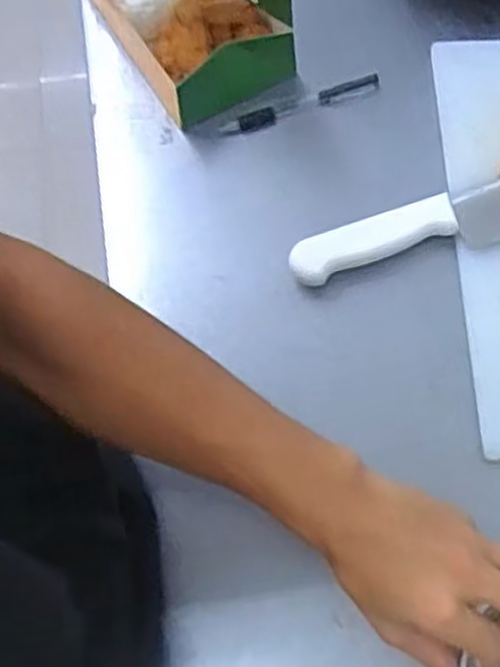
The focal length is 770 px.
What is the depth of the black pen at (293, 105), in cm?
62.9
